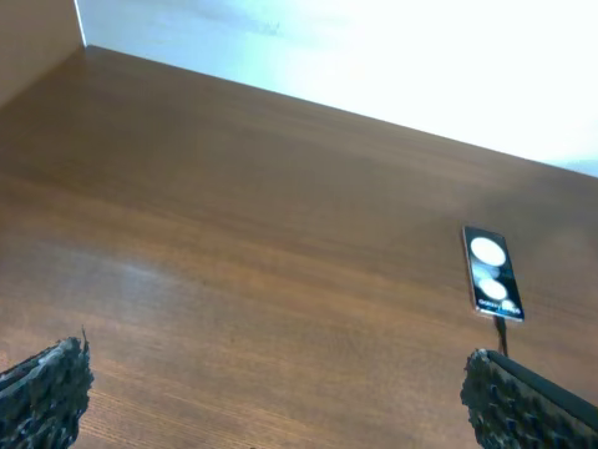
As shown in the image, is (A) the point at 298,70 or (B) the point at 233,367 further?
(A) the point at 298,70

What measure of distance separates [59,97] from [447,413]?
77.9cm

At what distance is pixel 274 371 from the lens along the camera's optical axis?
0.451 m

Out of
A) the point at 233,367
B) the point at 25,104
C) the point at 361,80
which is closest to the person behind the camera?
the point at 233,367

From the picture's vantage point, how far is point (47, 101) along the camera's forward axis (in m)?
0.692

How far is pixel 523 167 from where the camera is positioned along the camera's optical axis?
849 mm

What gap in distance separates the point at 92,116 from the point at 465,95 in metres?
0.697

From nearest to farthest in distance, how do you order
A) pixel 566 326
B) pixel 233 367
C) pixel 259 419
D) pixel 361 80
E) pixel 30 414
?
pixel 30 414 < pixel 259 419 < pixel 233 367 < pixel 566 326 < pixel 361 80

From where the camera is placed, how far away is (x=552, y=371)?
52.5 cm

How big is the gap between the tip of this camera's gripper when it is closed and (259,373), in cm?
37.6

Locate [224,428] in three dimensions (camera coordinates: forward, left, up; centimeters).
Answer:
(40.0, 7.4, -20.3)

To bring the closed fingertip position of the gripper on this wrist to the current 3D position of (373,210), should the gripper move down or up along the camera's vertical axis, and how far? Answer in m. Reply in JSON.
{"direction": "up", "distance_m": 0.057}

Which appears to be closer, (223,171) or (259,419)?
(259,419)

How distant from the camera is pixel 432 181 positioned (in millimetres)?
754

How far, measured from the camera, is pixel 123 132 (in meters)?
0.676

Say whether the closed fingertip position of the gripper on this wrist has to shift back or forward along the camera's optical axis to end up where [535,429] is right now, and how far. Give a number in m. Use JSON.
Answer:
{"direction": "back", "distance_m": 0.018}

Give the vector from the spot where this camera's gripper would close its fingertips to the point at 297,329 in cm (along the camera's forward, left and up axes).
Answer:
(39.5, -0.1, -9.4)

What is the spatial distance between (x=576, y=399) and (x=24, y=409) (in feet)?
0.319

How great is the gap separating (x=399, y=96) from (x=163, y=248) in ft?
1.848

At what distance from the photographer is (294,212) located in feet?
2.055

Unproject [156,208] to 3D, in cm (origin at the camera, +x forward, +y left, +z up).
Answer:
(57.5, 20.5, 2.2)

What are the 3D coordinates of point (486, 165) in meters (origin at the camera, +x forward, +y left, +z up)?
(0.826, -0.378, 0.120)

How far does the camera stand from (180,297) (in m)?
0.488

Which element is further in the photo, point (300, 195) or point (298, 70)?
point (298, 70)

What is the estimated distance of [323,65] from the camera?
31.73 inches

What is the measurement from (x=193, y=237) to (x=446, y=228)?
1.328ft

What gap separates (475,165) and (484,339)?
1.329 feet
